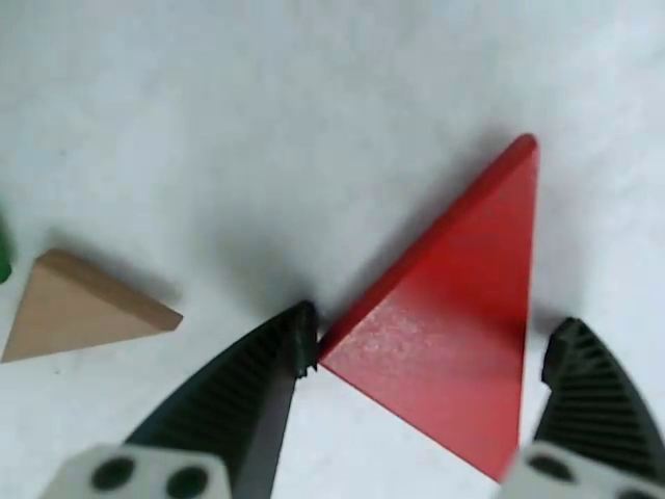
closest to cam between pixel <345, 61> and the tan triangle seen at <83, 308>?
I'd say pixel <345, 61>.

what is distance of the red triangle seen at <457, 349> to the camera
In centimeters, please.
It's roughly 12.8cm from the lens.

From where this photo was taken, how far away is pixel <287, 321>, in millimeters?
Maybe 119mm.

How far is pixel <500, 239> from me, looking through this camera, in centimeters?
Roughly 11.5cm.

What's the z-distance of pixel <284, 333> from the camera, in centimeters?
About 11.5cm from the camera.

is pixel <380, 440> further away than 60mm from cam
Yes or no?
yes

